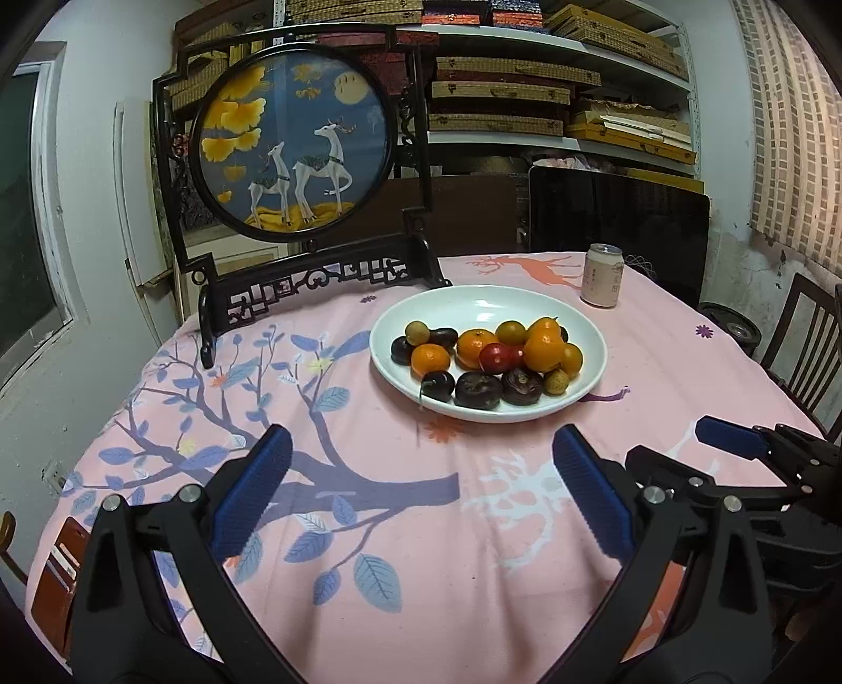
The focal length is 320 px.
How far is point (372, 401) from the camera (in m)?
0.30
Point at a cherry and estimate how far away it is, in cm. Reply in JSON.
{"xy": [438, 384], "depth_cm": 27.7}
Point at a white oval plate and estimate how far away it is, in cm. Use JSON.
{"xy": [489, 305], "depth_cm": 43.7}
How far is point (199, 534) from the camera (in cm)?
5.0
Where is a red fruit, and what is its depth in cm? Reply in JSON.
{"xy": [495, 356], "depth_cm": 28.3}
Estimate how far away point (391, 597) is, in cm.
14.6
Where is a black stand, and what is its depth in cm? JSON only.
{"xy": [294, 142], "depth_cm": 36.9}
